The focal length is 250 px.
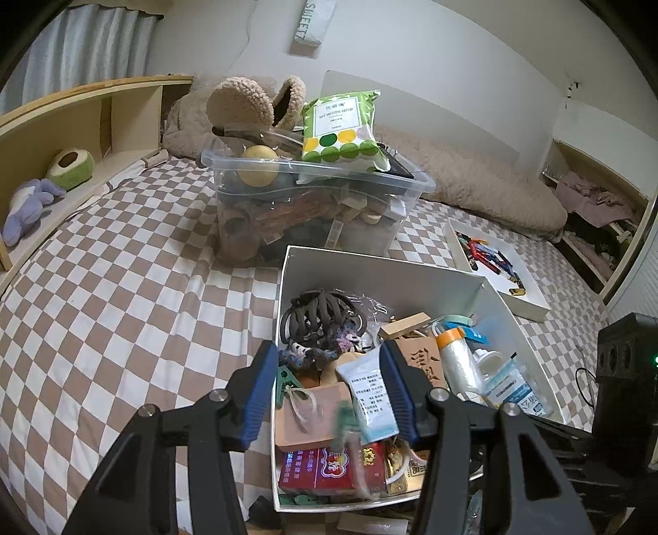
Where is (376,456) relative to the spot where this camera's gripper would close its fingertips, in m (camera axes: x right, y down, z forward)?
(0.041, 0.108, 0.037)

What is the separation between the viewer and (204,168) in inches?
25.79

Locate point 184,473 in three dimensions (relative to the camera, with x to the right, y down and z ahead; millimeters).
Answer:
(-134, 182, 159)

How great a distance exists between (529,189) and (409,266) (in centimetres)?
122.3

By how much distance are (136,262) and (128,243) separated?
6.3cm

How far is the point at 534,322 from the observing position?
18.55 inches

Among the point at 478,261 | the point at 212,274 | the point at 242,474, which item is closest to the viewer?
the point at 242,474

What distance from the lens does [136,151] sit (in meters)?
0.629

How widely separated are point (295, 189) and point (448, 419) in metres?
0.335

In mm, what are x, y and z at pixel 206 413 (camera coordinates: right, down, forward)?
(-39, 42, 67)

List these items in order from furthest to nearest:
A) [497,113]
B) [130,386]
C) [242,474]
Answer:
[497,113], [130,386], [242,474]

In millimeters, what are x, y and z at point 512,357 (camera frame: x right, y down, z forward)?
(222, 90, 232)

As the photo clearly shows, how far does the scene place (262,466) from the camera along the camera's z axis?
0.631 feet

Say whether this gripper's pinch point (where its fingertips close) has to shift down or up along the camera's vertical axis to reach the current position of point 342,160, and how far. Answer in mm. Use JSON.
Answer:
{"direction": "up", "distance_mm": 196}

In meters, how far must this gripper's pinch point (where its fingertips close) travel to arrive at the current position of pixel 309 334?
0.140

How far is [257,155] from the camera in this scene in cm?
29.2

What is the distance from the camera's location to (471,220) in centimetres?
85.5

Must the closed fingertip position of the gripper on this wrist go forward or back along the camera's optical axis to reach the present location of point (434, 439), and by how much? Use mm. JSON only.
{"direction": "back", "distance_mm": 65}

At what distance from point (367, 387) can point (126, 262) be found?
413mm

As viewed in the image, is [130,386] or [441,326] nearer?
[130,386]

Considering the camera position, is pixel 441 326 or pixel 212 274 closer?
pixel 441 326

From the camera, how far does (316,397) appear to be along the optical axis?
221mm

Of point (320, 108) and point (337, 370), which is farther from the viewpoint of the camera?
point (320, 108)

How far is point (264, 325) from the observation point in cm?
33.5

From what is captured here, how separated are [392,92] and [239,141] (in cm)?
95.0

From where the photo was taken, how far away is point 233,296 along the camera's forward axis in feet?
1.187

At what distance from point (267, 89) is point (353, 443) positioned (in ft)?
3.596
